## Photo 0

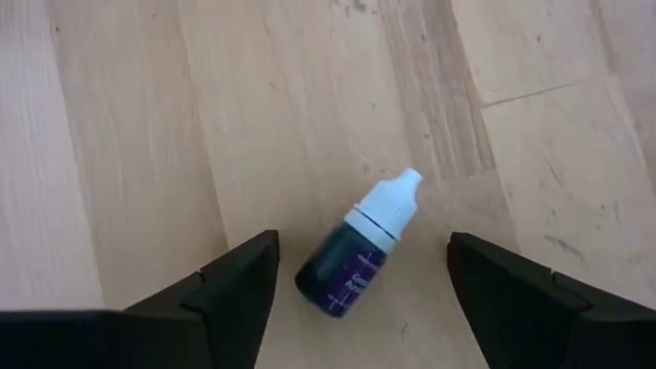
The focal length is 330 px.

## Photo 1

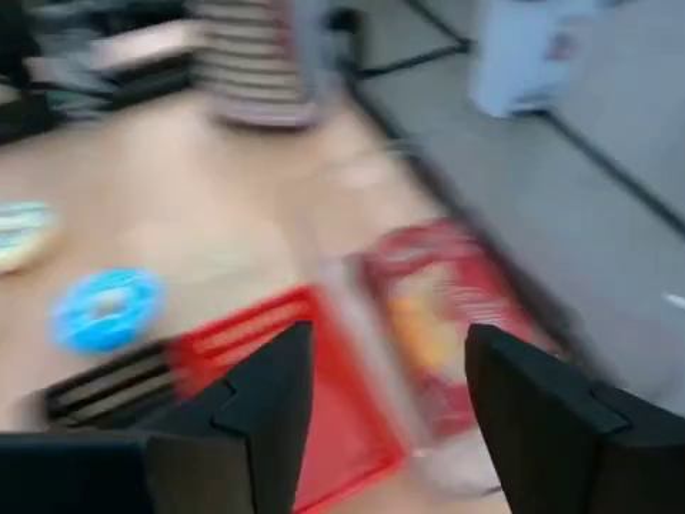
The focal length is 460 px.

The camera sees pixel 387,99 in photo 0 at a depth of 0.111 m.
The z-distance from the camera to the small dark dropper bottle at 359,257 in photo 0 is 0.098 m.
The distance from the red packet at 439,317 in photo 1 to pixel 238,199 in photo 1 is 0.262 m.
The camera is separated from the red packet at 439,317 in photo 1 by 0.358 m.
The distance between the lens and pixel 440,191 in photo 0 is 0.110 m.
